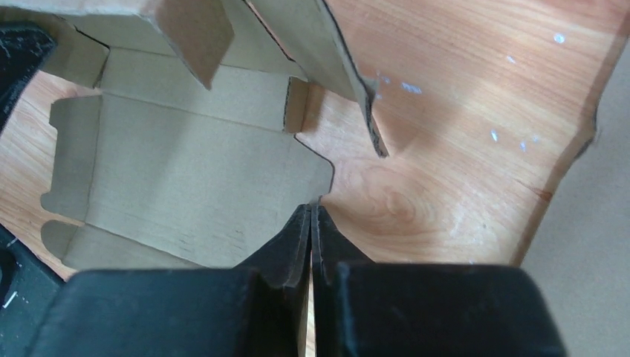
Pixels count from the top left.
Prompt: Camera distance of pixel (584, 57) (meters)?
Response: ~0.114 m

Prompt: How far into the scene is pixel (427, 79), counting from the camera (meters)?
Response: ~0.131 m

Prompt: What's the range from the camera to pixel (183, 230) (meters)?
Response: ~0.176 m

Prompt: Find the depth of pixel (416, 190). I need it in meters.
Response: ~0.137 m

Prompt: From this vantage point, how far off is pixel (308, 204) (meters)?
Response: ~0.149 m

